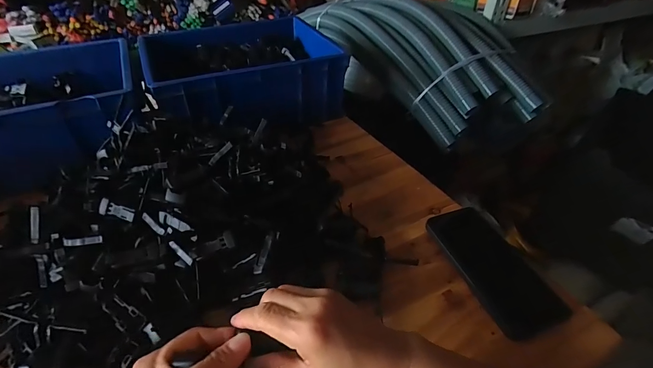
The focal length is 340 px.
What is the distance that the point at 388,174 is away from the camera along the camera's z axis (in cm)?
54.7

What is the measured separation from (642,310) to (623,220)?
256 mm

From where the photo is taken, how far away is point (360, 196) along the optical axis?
1.636ft

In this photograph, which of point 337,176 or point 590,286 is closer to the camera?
point 337,176

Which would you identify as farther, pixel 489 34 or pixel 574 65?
pixel 574 65

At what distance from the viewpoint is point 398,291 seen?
385 millimetres

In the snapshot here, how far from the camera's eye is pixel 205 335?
258mm

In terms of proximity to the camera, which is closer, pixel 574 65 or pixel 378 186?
pixel 378 186

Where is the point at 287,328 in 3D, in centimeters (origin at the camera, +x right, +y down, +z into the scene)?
(-2.7, 10.1, 23.9)

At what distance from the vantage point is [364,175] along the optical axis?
0.540m

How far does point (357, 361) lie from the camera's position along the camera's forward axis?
23.3cm

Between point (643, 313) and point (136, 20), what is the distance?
2013 mm

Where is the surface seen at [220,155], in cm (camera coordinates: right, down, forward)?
(-12.7, -3.4, 40.8)

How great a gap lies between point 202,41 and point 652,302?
1110 mm

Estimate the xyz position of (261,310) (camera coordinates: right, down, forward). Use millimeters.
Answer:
(-47, 92, 250)

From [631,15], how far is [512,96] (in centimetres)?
77.2

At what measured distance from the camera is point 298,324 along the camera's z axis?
237 millimetres

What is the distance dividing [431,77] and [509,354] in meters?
0.542

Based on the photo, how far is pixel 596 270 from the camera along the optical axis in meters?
1.039

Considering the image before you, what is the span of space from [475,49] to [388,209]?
1.466 ft

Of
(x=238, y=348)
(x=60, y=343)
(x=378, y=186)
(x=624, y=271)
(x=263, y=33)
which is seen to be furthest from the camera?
(x=624, y=271)

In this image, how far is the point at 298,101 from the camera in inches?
24.14

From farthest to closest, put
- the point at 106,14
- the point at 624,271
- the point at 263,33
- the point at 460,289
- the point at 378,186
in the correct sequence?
the point at 106,14 > the point at 624,271 > the point at 263,33 > the point at 378,186 > the point at 460,289
